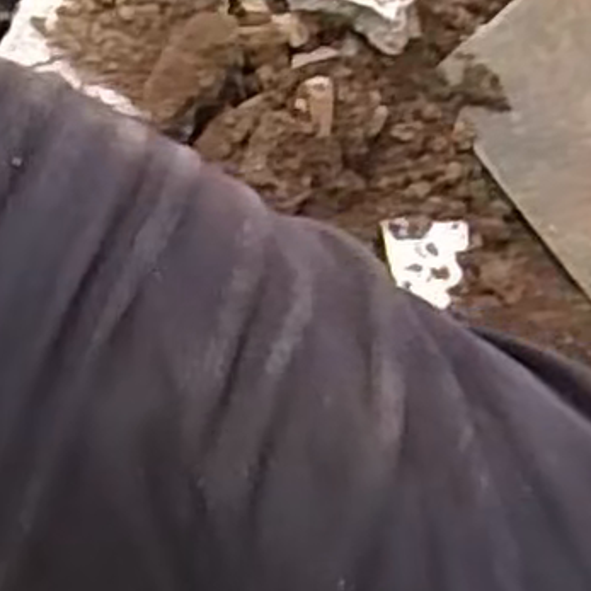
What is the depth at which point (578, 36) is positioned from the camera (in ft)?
2.60

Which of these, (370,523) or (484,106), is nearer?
(370,523)

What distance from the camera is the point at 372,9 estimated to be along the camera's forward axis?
711mm

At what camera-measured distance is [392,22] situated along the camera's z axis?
70.8 centimetres

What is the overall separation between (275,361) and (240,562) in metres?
0.03

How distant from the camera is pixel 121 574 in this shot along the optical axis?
195 millimetres

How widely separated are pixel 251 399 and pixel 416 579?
1.36 inches

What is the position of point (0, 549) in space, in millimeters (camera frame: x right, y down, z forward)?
(-48, 41, 200)

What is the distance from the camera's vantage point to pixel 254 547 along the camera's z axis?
7.34 inches

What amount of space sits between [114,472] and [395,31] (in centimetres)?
56.1

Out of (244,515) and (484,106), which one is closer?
(244,515)

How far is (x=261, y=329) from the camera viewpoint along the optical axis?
19.1cm

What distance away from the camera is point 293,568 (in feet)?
0.61

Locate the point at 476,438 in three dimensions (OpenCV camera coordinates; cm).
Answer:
(2.6, 2.0, 18.4)

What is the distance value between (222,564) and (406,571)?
27mm

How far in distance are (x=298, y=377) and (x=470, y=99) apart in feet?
2.07

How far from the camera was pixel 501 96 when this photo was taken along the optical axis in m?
0.79

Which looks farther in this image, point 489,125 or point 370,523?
point 489,125

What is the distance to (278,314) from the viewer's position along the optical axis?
0.635 ft

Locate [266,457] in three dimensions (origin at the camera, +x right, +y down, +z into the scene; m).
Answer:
(-0.004, 0.023, 0.183)

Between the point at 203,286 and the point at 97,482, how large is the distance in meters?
0.03
